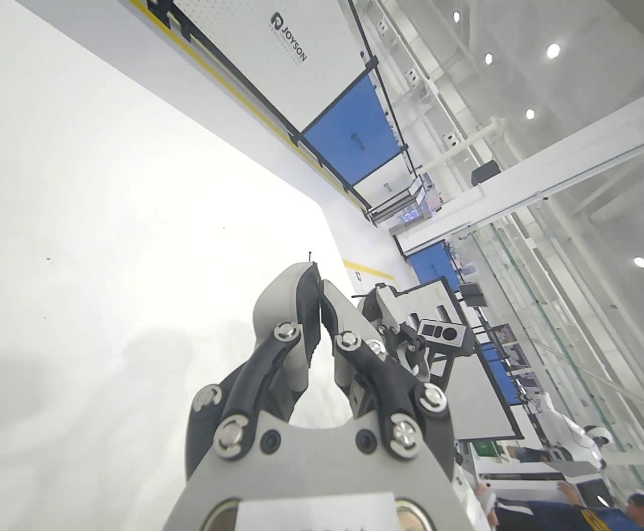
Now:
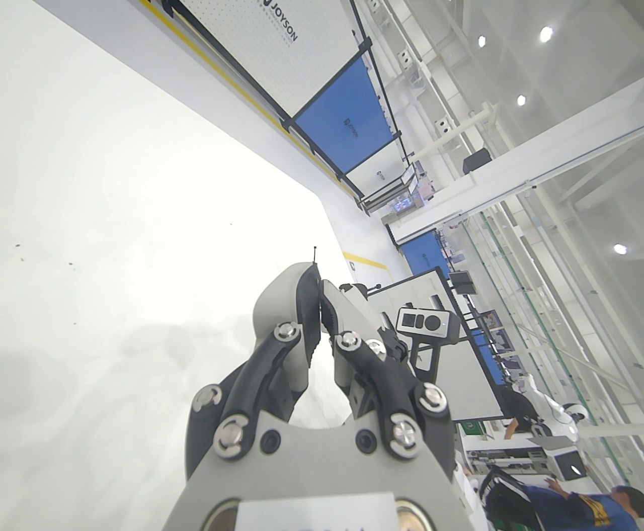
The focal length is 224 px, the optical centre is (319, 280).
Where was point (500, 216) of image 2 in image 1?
[511, 228]
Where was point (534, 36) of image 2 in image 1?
[541, 53]
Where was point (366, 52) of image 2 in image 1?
[373, 70]
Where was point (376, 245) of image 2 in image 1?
[383, 255]
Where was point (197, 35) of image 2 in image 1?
[212, 57]
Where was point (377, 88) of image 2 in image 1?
[384, 105]
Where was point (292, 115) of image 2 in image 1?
[300, 130]
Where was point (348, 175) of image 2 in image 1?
[355, 187]
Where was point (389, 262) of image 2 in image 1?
[397, 273]
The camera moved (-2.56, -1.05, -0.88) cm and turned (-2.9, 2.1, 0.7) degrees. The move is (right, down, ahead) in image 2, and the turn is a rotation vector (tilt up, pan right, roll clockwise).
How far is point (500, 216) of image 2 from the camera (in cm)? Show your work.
Match in image 1: (511, 228)
Lens distortion: small
Corrected for the turn = (511, 228) rotated by (2.9, -2.1, -0.7) degrees = (499, 215)
Shift in x = 499 - 500 = -1 px, too small to triangulate
Estimated depth: about 419.2 cm
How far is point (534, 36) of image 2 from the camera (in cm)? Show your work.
Match in image 1: (541, 53)
Lens distortion: too large to triangulate
Estimated depth: about 274.6 cm
